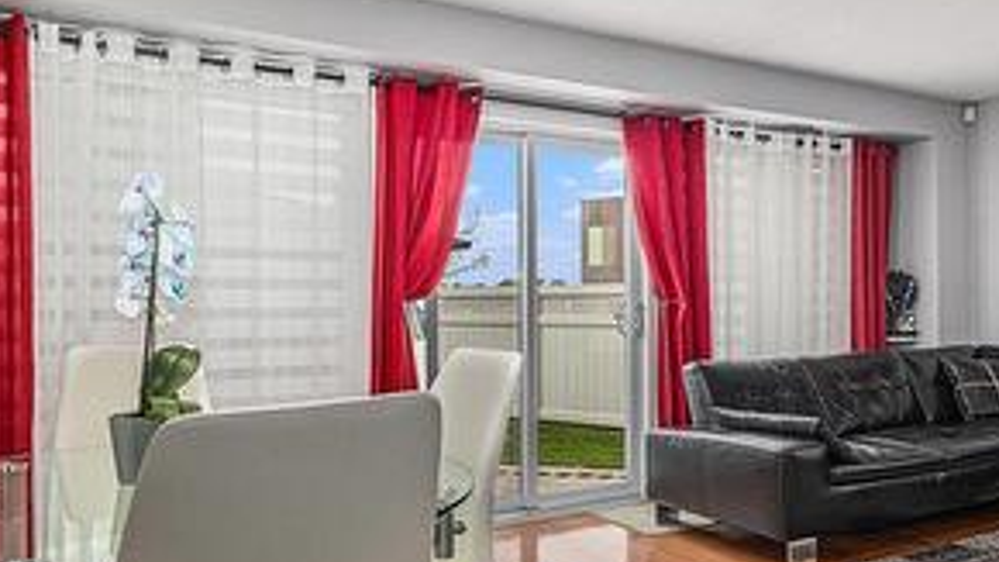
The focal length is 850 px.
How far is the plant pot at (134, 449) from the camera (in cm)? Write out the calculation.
Endpoints: (148, 416), (118, 484)
True size ≈ 15.4 cm
Size in pixels = √((148 - 118)² + (484 - 416)²) = 74 px
Distance from the camera = focal length · true size / size in pixels = 850 · 15.4 / 74 = 176.9 cm
